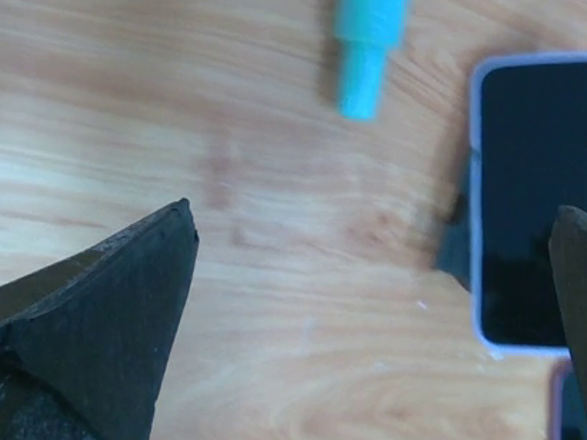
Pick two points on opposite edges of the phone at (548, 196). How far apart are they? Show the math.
Actual size ≈ 15.0 cm
Edges: (543, 53), (554, 353)
Apparent size = √((554 - 543)² + (353 - 53)²) = 300 px
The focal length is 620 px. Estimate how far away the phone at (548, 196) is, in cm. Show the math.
Depth = focal length × actual size / apparent size = 620 × 15.0 / 300 = 31.0 cm
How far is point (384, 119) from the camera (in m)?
0.318
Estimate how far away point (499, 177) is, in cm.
31.7
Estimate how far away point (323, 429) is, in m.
0.333
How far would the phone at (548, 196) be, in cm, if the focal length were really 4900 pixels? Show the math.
Depth = focal length × actual size / apparent size = 4900 × 15.0 / 300 = 245.0 cm
